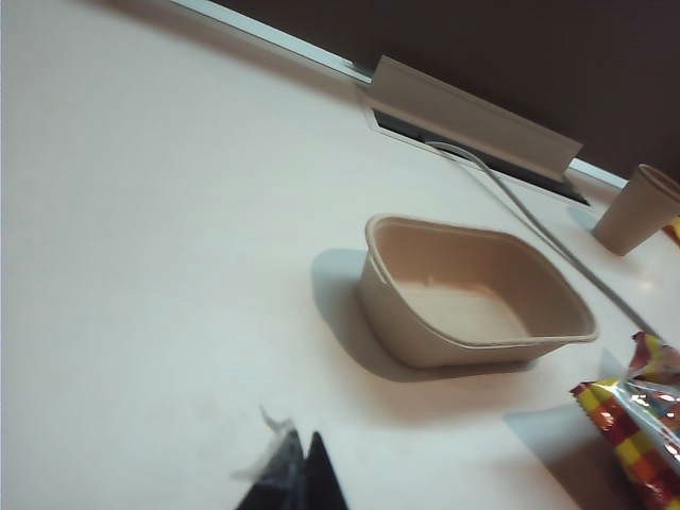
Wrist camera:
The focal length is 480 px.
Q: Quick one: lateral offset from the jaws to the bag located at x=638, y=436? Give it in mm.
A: Measured sideways from the fingers, the position of the bag located at x=638, y=436 is 169 mm right.
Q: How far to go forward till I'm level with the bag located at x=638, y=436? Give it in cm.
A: Looking down the gripper's axis, the fingertips are behind the bag located at x=638, y=436 by 12.4 cm.
